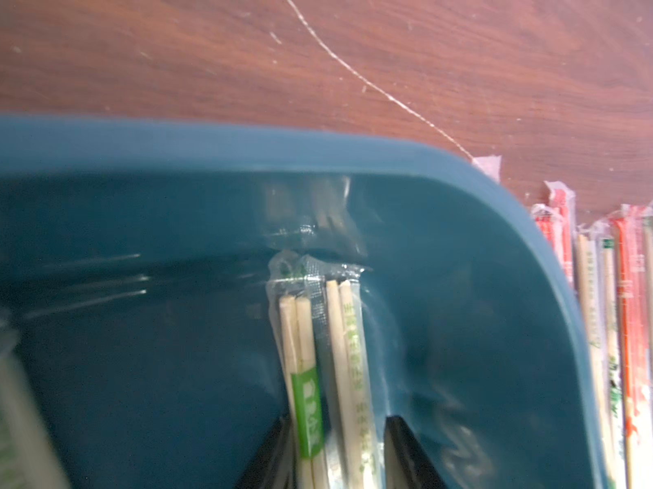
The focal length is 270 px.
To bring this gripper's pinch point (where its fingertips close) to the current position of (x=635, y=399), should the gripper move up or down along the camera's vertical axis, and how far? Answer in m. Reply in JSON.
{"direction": "down", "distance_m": 0.047}

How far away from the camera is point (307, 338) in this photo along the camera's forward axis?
9.2cm

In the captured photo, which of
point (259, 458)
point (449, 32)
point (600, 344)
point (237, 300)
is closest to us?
point (259, 458)

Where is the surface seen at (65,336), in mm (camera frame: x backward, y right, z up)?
(-75, -70, -23)

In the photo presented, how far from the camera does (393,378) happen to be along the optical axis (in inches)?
4.14

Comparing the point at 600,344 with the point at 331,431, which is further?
the point at 600,344

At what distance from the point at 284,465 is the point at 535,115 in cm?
21.4

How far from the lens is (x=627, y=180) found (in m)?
0.211

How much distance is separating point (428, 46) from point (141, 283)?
0.509ft

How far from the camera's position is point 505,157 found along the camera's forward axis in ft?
0.505

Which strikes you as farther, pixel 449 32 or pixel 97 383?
pixel 449 32

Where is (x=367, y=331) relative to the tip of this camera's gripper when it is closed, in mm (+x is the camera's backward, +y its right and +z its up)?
(-13, 12, 25)

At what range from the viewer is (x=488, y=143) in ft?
0.490

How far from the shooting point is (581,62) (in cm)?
19.7

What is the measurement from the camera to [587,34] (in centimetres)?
20.3

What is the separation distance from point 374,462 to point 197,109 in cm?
12.9

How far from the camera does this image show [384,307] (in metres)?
0.103

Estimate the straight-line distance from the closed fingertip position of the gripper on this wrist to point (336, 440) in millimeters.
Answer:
9

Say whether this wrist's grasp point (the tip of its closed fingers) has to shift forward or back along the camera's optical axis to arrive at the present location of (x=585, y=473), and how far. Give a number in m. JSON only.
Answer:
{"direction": "back", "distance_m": 0.036}

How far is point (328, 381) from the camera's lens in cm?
9.5

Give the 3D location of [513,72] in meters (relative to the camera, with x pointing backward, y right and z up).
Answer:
(-0.164, 0.110, 0.094)

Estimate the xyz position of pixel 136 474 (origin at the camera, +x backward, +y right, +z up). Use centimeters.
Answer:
(-7.7, -5.5, -6.2)

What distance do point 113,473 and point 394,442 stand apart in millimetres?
80

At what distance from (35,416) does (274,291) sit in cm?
6.7

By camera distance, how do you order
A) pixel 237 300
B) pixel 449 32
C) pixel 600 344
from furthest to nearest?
1. pixel 600 344
2. pixel 449 32
3. pixel 237 300

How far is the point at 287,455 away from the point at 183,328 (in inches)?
1.87
